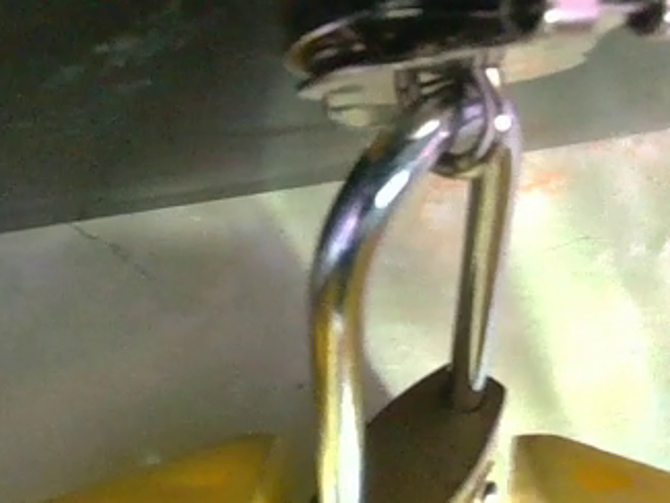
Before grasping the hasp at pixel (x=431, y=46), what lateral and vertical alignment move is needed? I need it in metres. 0.002 right; 0.052 up
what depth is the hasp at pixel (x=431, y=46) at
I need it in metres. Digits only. 0.059
